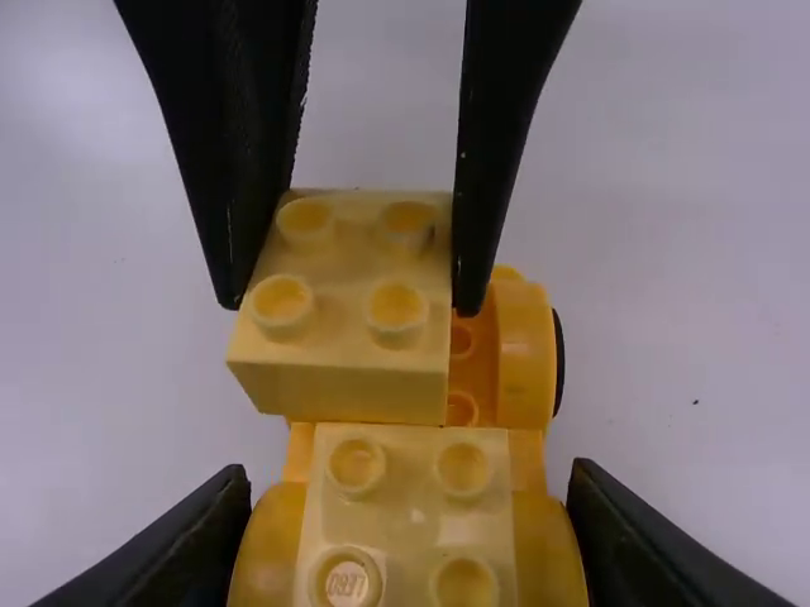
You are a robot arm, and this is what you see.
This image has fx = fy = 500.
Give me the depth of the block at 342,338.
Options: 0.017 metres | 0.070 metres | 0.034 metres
0.070 metres
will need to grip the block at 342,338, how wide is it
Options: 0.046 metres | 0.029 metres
0.029 metres
